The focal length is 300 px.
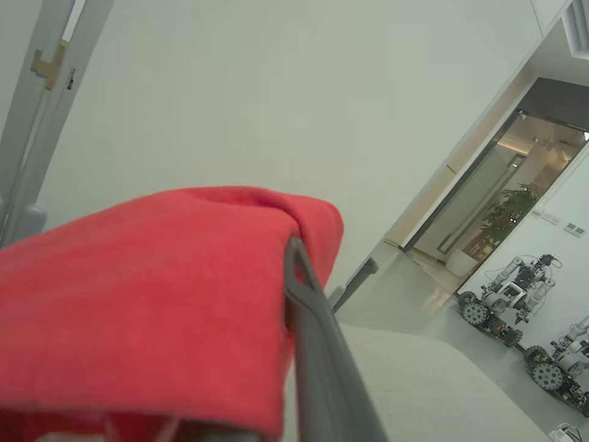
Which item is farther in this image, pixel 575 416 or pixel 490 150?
pixel 490 150

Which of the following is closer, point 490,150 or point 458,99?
point 458,99

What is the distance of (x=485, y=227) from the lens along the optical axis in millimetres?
4224

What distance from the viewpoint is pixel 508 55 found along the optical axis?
904mm

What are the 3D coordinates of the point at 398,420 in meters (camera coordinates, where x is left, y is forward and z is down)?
(-0.137, 0.402, 0.264)

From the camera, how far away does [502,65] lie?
91.5 cm

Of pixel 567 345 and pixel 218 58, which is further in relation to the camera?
pixel 567 345

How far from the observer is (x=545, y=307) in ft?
9.753

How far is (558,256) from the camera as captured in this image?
3.034 meters

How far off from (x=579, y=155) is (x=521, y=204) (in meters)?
0.851

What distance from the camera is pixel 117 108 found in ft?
1.650

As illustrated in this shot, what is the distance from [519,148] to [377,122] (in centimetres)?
410.2

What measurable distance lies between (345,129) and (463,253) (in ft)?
14.209

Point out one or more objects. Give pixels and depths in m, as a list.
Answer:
- seat [416, 381]: 0.528 m

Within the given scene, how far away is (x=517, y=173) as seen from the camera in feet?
12.880

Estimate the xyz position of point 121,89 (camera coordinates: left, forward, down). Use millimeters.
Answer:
(300, 490, -228)

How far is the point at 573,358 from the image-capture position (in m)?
2.546

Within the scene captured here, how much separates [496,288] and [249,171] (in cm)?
326.1
